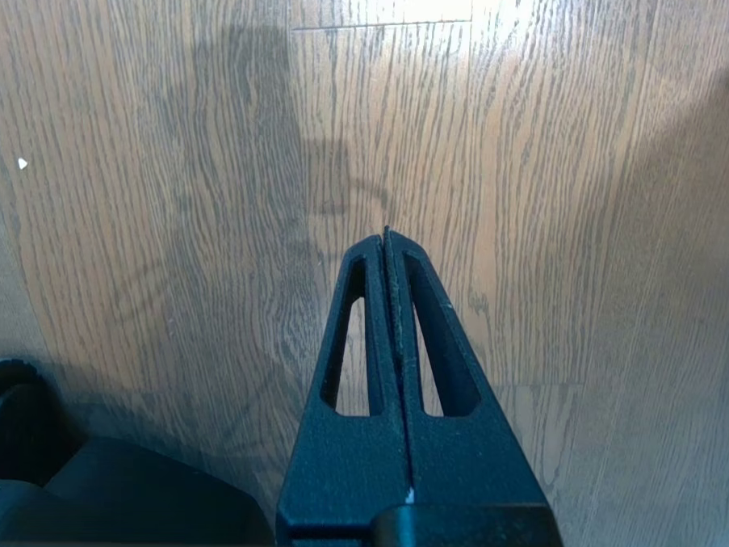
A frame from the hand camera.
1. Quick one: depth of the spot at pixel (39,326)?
About 45.6 cm
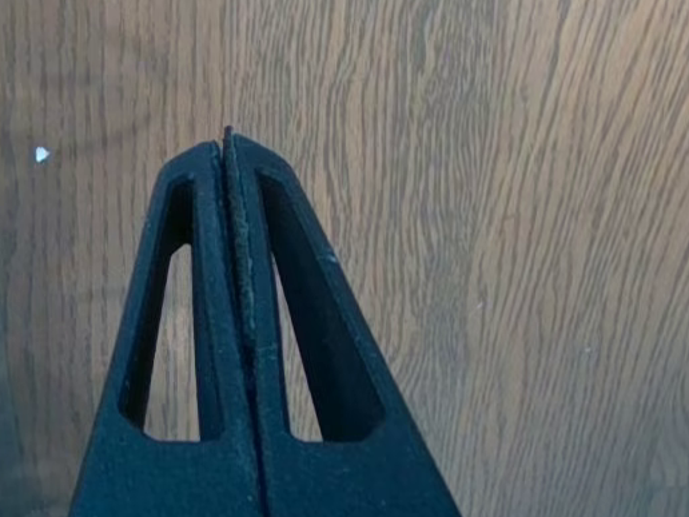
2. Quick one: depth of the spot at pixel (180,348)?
About 47.5 cm
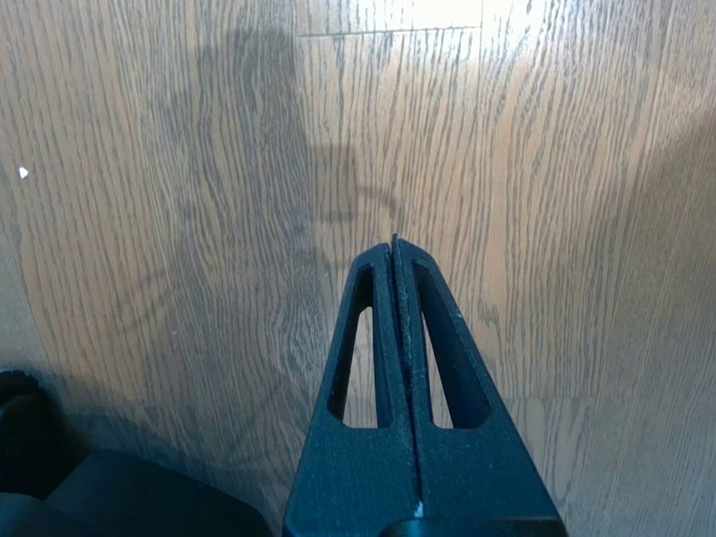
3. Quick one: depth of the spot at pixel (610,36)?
About 37.4 cm
